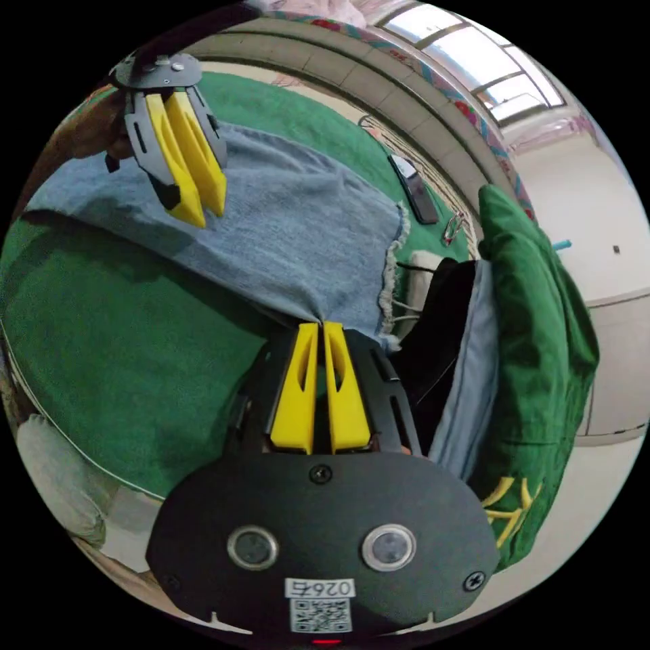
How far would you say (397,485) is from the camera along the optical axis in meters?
0.040

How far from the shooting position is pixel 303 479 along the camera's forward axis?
0.043 metres

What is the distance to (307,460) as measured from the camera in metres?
0.048

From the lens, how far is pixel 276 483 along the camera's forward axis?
0.137 feet

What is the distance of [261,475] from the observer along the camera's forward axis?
0.043m

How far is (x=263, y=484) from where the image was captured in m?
0.041

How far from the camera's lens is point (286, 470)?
0.045m

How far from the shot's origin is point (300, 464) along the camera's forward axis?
0.047 m
